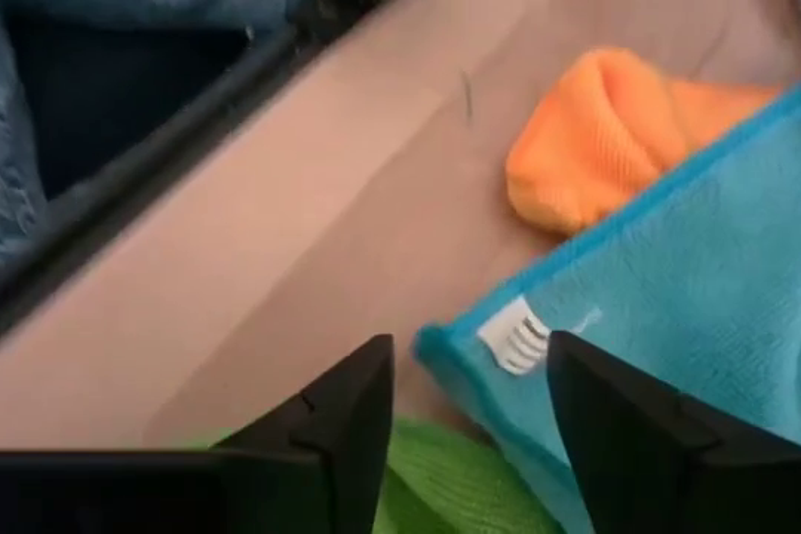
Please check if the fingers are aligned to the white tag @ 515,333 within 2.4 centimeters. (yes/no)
yes
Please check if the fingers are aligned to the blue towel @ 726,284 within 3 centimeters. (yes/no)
no
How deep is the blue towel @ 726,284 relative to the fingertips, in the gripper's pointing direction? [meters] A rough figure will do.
0.02 meters
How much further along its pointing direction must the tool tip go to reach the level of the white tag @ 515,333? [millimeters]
9 millimeters
